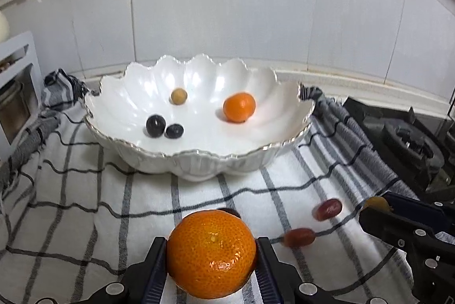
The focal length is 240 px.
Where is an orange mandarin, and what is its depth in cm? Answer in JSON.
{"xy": [212, 254], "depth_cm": 10.0}
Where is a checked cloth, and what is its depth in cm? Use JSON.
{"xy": [55, 228], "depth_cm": 20.9}
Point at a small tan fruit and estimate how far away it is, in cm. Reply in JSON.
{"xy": [178, 96], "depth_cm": 36.6}
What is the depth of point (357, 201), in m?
0.23
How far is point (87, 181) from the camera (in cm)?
25.9
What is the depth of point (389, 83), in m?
0.48
